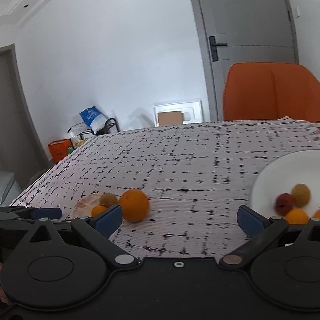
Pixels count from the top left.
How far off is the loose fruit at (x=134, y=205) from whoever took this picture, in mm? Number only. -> 215
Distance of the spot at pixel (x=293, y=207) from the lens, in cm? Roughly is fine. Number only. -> 15
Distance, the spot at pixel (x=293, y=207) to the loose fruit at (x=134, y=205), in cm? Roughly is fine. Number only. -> 18
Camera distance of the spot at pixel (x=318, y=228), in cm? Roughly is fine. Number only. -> 6
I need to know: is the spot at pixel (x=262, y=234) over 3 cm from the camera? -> Yep.
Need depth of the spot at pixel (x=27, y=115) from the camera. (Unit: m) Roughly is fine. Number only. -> 2.17
